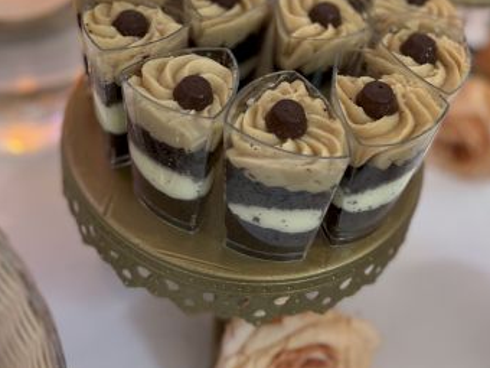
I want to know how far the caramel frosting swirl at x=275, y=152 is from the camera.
51.1 centimetres
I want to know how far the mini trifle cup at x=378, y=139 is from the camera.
53.8 centimetres
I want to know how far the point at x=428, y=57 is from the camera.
58.2 centimetres
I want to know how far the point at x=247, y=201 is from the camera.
53.3 centimetres
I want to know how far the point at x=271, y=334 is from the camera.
58.0 centimetres
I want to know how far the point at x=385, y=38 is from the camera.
59.9 centimetres
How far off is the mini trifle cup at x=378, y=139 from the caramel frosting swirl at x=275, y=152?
5.3 centimetres
